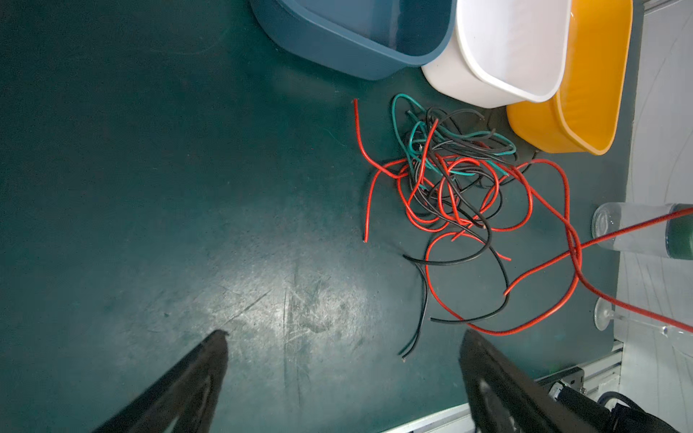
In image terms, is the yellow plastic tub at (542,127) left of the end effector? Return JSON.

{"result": false}

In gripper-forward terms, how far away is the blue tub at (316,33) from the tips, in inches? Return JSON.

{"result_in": 5.1}

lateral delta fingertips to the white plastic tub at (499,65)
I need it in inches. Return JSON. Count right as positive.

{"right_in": 8.2}

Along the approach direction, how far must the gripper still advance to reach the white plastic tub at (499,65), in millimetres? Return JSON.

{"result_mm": 293}

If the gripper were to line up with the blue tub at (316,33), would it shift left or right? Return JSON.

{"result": "left"}

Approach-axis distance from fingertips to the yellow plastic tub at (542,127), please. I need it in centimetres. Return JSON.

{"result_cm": 24.6}

